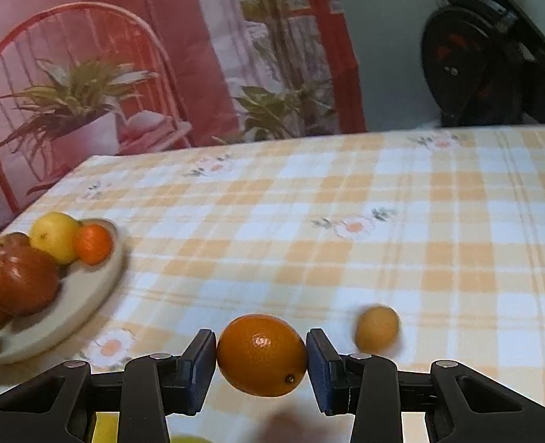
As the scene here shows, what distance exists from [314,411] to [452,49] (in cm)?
133.8

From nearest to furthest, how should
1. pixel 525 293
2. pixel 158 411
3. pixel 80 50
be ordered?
pixel 158 411
pixel 525 293
pixel 80 50

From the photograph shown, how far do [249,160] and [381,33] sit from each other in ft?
3.985

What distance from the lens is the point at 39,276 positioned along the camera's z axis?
30.8cm

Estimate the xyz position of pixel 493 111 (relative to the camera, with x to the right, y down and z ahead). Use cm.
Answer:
(74.3, -37.8, 114.1)

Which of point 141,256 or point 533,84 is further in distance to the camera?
point 533,84

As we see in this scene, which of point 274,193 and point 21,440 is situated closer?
point 21,440

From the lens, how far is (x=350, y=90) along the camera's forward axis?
1.041 meters

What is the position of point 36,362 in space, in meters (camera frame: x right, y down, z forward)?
(-0.197, 0.115, 0.271)

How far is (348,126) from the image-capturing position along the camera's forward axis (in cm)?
108.7

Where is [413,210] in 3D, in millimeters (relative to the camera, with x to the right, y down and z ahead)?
(116, -10, 311)

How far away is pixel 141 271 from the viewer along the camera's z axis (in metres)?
0.342

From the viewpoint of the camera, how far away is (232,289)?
0.291 meters

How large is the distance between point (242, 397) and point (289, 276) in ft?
0.337

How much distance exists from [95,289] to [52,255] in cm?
9.3

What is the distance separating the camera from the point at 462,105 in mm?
1258

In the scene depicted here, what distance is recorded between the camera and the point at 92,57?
2.218ft

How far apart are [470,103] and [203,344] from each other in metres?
1.388

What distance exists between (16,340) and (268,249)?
0.248m

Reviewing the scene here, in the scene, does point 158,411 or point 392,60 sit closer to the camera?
point 158,411

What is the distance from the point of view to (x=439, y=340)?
204 millimetres

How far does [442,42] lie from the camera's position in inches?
47.24

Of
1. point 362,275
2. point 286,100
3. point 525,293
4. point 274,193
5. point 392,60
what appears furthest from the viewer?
point 392,60
